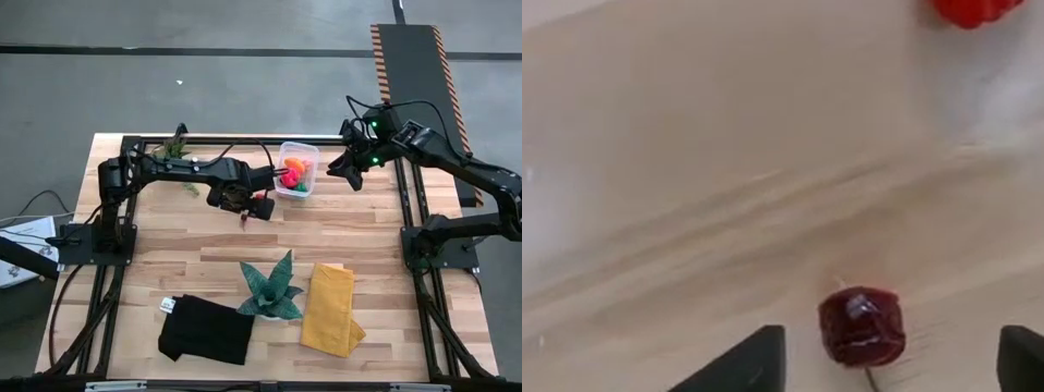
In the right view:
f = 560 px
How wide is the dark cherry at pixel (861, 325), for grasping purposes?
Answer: 2 centimetres
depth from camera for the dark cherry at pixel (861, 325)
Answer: 13 centimetres
